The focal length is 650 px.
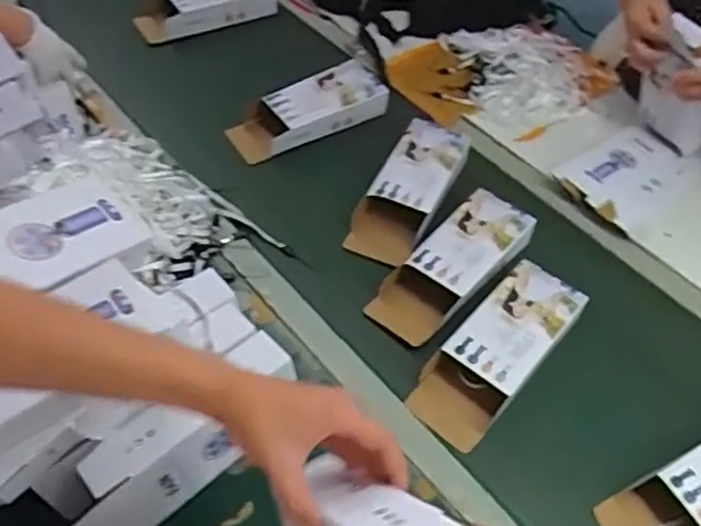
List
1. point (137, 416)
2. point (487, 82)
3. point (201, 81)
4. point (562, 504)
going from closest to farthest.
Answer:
point (137, 416) → point (562, 504) → point (487, 82) → point (201, 81)

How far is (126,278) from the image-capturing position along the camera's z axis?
0.673 metres

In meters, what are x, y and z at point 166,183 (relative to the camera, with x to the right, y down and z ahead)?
(-0.253, -0.109, 0.921)

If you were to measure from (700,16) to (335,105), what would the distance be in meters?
0.560

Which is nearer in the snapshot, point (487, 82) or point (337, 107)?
point (337, 107)

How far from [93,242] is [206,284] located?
13.6 cm

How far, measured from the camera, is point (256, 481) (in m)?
0.707

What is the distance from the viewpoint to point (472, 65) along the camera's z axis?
1159 millimetres

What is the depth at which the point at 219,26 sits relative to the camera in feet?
4.018

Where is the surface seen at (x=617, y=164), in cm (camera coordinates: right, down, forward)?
(41.5, -15.3, 99.1)

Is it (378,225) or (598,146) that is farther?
(598,146)

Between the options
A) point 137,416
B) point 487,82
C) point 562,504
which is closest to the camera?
point 137,416

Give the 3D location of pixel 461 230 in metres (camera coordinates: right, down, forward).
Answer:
(0.150, -0.044, 0.874)

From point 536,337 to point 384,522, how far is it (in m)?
0.432

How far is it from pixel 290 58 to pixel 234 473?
92.3 centimetres

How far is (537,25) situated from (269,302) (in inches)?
31.11

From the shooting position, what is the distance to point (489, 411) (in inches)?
28.85

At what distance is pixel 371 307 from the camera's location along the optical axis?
84.4 centimetres

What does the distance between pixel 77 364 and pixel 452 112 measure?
0.845 metres

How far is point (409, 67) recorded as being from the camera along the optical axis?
3.812 ft

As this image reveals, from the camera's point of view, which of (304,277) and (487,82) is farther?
(487,82)

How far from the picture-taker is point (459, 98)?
1117 mm

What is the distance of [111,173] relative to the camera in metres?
0.861
